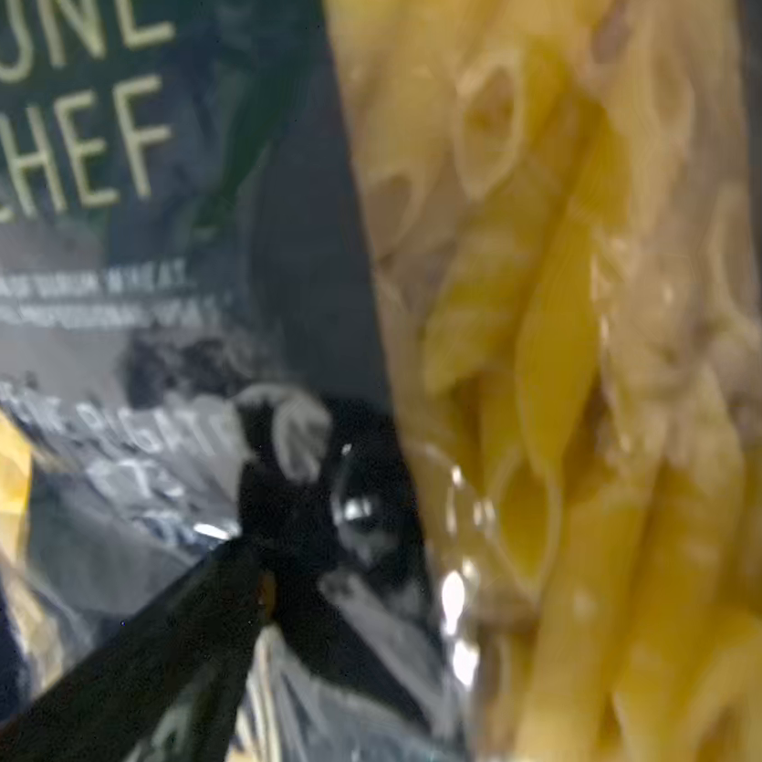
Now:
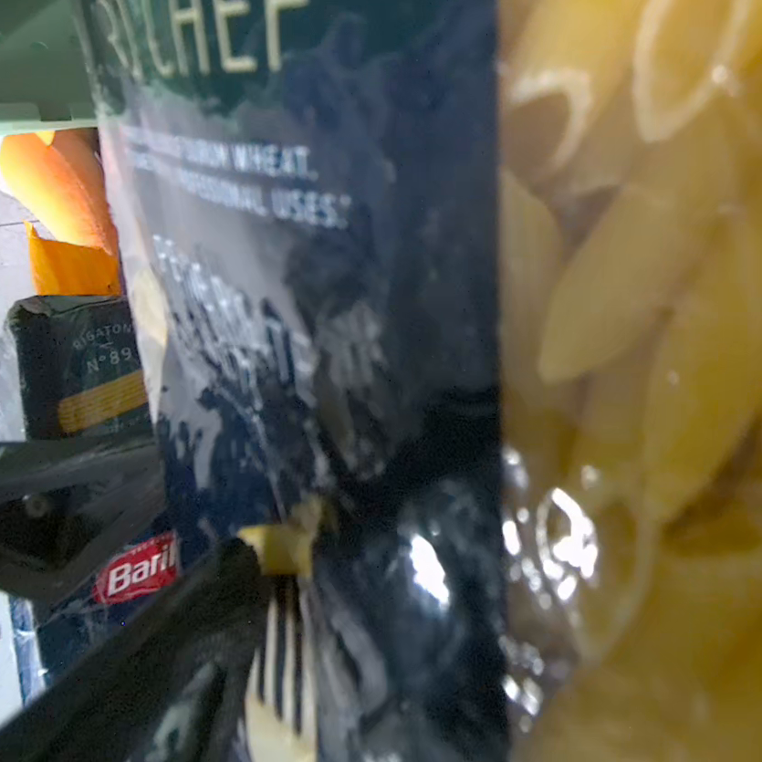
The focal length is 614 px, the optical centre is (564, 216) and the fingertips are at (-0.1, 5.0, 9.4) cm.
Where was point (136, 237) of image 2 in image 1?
out of view
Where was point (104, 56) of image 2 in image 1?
out of view
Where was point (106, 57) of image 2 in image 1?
out of view
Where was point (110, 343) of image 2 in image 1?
out of view
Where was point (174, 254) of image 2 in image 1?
[17, 394]
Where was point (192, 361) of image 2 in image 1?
[71, 490]
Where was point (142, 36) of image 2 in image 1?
out of view
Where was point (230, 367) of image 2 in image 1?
[123, 479]
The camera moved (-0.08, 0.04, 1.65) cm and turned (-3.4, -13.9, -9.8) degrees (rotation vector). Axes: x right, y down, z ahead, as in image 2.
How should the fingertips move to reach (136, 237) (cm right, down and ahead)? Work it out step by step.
Match in image 1: out of view, so can't triangulate
Estimated depth ~ 10.5 cm
Right of the camera = (x - centre x) * depth / focal length = (136 - 564) * 10.5 / 614 = -7.3 cm
Down from the camera = (y - centre y) * depth / focal length = (237 - 216) * 10.5 / 614 = 0.4 cm
Offset = (right, down, depth) - fingertips = (-7.3, 0.4, 10.5) - (-0.1, 5.0, 9.4) = (-7.2, -4.6, 1.1) cm
Would closing now pinch that exact spot? no
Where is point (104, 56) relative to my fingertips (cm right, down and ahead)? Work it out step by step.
Match in image 1: out of view, so can't triangulate
Estimated depth ~ 9.0 cm
Right of the camera = (x - centre x) * depth / focal length = (104 - 564) * 9.0 / 614 = -6.7 cm
Down from the camera = (y - centre y) * depth / focal length = (56 - 216) * 9.0 / 614 = -2.3 cm
Offset = (right, down, depth) - fingertips = (-6.7, -2.3, 9.0) - (-0.1, 5.0, 9.4) = (-6.6, -7.3, -0.4) cm
Would closing now pinch that exact spot? no
